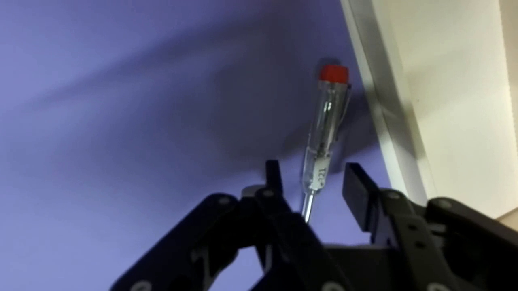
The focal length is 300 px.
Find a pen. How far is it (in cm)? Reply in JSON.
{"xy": [333, 80], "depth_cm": 16.4}
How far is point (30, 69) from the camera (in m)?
0.138
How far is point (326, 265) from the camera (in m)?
0.077
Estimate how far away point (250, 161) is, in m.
0.177
